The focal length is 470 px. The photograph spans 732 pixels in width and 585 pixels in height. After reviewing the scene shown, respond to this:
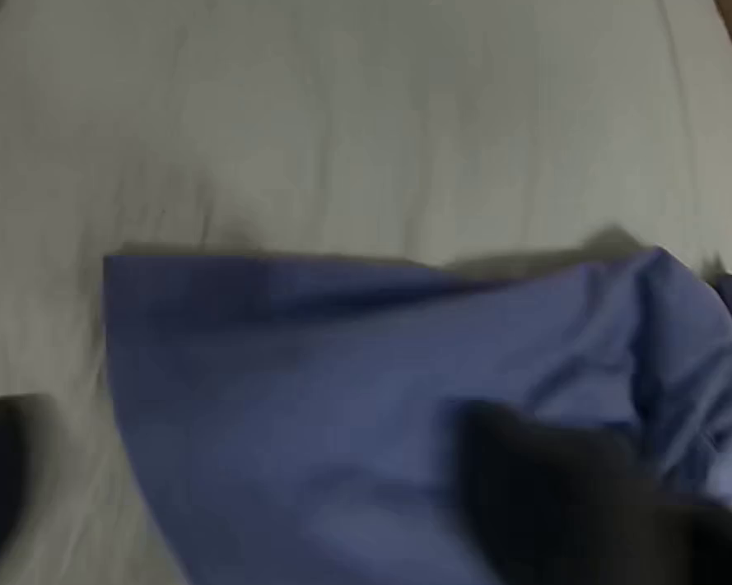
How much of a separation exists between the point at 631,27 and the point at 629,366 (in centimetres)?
29.7

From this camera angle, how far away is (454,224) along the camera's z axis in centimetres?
21.2

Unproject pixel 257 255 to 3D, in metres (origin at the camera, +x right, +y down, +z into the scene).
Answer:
(-0.039, -0.013, 0.166)

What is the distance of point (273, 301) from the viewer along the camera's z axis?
162 millimetres

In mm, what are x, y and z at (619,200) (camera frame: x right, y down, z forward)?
(170, -51, 284)

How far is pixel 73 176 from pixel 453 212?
0.160 m

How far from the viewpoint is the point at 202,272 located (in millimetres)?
155

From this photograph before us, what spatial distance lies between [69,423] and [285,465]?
0.073 m

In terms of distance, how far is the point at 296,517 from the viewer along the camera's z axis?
148 mm

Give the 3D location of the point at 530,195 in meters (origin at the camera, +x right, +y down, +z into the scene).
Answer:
(0.089, -0.047, 0.239)

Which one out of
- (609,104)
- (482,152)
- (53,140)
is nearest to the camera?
(53,140)

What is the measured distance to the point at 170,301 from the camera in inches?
5.82

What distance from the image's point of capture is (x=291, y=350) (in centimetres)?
15.0

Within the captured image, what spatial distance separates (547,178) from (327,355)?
0.168 m

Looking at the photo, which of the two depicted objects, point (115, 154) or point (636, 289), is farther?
point (636, 289)

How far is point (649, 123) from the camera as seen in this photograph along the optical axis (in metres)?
0.322

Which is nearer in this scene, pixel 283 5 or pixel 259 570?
pixel 259 570

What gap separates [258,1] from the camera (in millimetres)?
173

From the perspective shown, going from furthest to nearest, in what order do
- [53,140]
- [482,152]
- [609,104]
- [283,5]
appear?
[609,104]
[482,152]
[283,5]
[53,140]

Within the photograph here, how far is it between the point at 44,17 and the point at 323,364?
17.1 cm

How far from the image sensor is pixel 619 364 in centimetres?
23.2

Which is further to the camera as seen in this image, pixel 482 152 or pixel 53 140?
pixel 482 152

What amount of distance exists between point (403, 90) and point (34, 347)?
18.8cm
